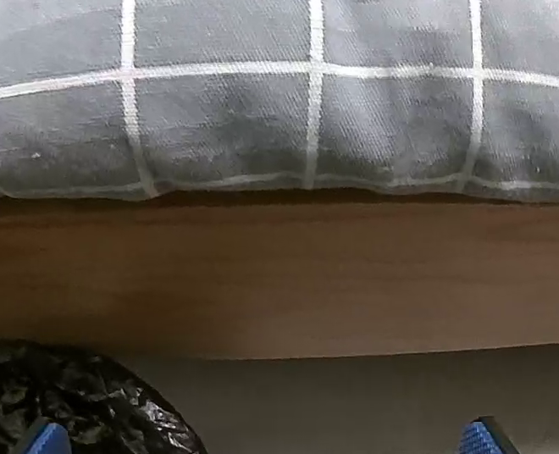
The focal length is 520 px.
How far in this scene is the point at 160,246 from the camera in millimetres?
212

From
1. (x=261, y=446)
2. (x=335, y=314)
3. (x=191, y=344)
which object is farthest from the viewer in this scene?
(x=261, y=446)

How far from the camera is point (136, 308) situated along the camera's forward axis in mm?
262

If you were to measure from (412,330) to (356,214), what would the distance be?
129mm

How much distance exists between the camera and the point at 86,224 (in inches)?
7.73

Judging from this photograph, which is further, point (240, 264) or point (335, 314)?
point (335, 314)

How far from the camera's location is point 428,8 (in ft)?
0.431

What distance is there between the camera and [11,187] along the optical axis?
14.8 cm

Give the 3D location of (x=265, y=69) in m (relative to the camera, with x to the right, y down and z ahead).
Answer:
(-0.004, -0.042, 0.133)

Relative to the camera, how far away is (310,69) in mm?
135

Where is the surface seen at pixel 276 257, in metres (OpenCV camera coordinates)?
(-0.001, 0.013, 0.222)

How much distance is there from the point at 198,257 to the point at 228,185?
70mm

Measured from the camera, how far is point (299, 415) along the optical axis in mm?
552

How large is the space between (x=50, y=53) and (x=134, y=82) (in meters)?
0.026

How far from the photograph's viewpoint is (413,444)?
53.0cm

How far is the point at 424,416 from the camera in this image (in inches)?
21.54

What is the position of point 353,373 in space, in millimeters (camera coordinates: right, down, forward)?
(86, 166, 578)

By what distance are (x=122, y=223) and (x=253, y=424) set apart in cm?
41.5

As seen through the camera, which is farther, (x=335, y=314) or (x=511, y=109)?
(x=335, y=314)

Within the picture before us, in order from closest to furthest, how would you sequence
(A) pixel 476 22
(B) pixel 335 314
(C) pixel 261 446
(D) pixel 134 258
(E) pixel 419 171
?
1. (A) pixel 476 22
2. (E) pixel 419 171
3. (D) pixel 134 258
4. (B) pixel 335 314
5. (C) pixel 261 446

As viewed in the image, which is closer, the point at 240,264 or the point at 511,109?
the point at 511,109

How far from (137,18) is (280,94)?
0.142ft

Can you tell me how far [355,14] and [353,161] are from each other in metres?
0.042
